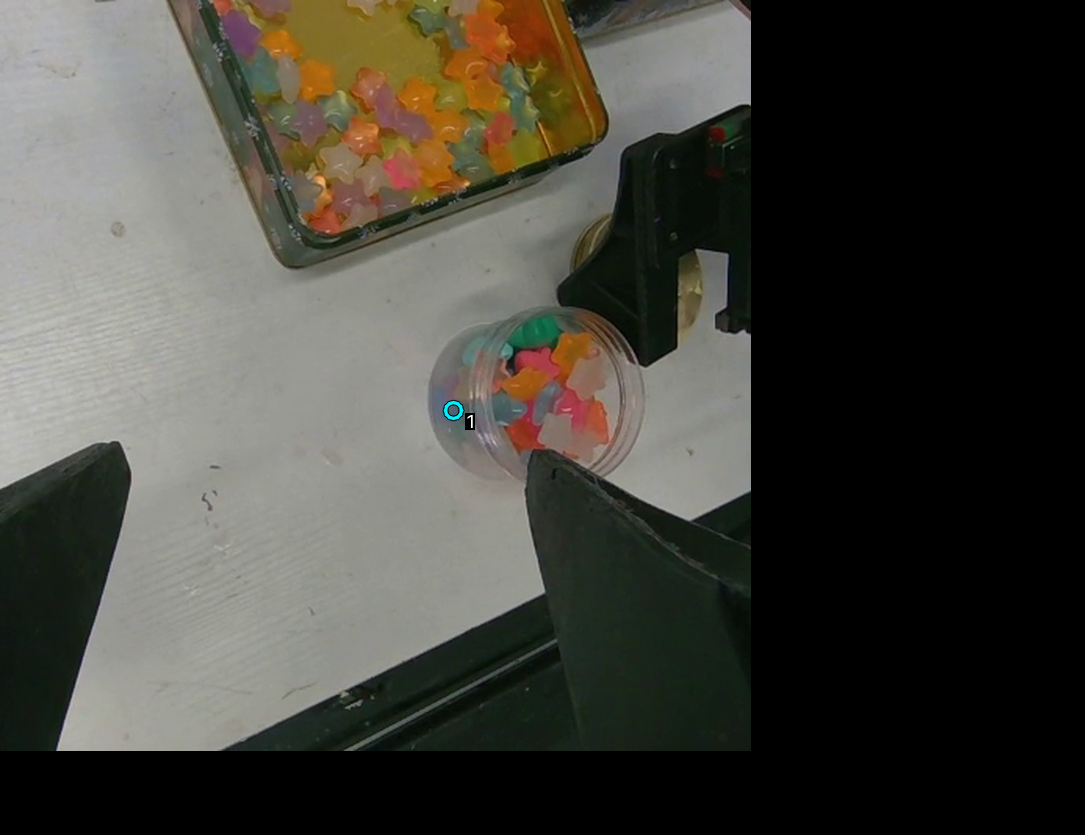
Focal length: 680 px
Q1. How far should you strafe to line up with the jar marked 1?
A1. 5.4 cm right

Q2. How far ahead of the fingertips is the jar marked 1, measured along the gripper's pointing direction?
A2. 11.6 cm

